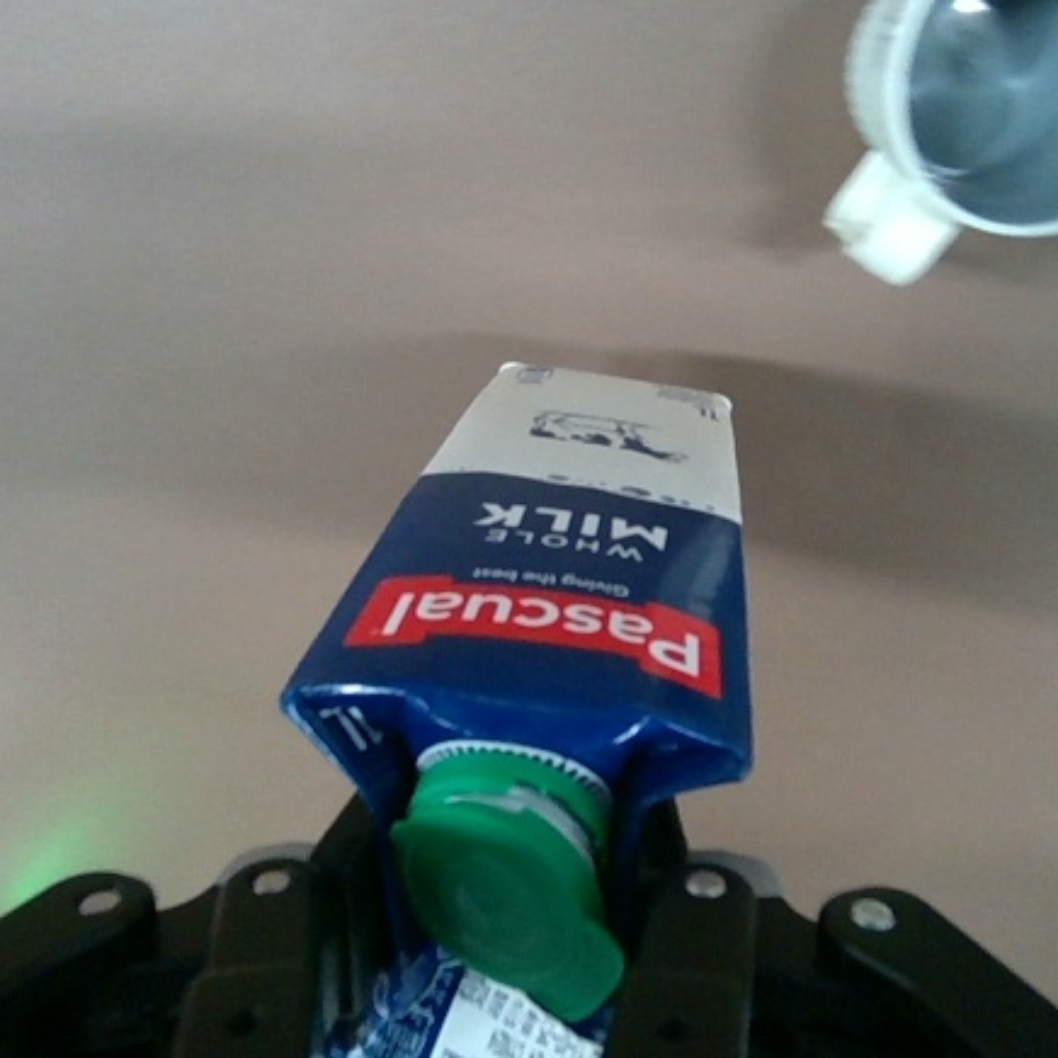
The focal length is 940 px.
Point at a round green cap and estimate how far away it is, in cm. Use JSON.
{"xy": [498, 840], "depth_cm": 11.8}
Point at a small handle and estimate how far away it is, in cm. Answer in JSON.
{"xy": [891, 231], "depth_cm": 26.5}
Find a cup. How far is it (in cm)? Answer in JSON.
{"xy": [1042, 69], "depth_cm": 31.6}
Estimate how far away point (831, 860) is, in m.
0.47
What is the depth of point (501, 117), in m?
0.34
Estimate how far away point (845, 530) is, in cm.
39.7
